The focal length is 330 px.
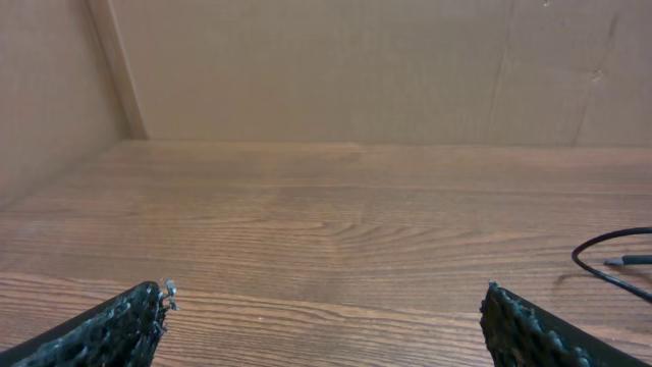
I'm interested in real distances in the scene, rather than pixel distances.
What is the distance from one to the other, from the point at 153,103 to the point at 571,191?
72.8cm

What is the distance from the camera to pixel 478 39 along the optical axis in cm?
51.2

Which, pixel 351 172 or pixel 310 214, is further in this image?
pixel 351 172

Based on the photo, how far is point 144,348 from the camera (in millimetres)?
86

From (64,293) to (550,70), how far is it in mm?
708

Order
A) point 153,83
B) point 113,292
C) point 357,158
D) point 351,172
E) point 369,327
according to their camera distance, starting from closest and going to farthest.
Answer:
point 369,327 → point 113,292 → point 351,172 → point 357,158 → point 153,83

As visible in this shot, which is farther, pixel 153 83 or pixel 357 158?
pixel 153 83

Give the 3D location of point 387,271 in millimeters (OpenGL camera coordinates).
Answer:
(61, -88, -333)

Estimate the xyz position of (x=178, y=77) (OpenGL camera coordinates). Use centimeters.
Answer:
(-28.0, 20.0, -62.1)

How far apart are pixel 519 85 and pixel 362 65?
0.257 metres

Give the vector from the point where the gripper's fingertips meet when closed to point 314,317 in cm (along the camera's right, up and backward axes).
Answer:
(-1.0, -8.4, -19.6)

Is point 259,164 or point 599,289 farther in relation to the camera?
point 259,164

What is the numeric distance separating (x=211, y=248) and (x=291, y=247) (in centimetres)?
9.4

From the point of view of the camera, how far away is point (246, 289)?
1.066 feet

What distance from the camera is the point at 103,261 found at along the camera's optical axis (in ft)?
1.214

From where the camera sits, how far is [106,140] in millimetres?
673

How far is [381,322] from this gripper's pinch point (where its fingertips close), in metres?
0.211

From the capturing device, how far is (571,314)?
0.278 m

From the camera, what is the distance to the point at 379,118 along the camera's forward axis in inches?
23.50

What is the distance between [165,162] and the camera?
1.953 feet

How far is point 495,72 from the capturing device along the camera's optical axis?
1.743ft

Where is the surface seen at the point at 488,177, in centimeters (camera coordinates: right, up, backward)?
(23.7, 0.9, -48.4)

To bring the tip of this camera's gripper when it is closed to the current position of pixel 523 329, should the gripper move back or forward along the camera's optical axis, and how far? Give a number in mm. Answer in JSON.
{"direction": "back", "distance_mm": 19}

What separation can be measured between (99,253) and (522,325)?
1.441 ft

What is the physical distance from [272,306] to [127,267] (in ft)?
0.583

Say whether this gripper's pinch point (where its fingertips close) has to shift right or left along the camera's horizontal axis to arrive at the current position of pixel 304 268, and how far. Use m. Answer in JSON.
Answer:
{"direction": "left", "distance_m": 0.023}

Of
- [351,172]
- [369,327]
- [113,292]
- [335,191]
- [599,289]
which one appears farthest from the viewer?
[351,172]
